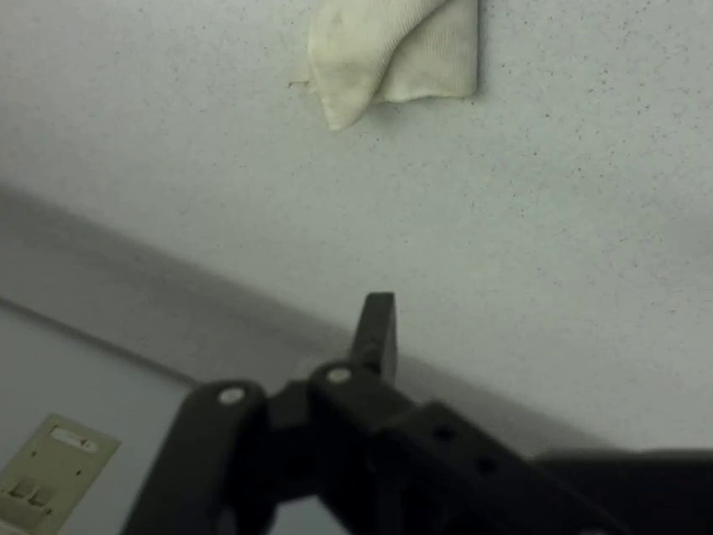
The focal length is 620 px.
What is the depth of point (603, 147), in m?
0.470
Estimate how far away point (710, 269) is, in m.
0.517
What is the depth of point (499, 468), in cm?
8.5
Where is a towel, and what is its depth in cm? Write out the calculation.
Pixel: (393, 28)
Edges: (309, 30), (477, 30)
Apparent size = 477 - 309 = 168 px
Actual size ~ 12.2 cm
Depth = focal length * actual size / apparent size = 620 * 12.2 / 168 = 45.0 cm
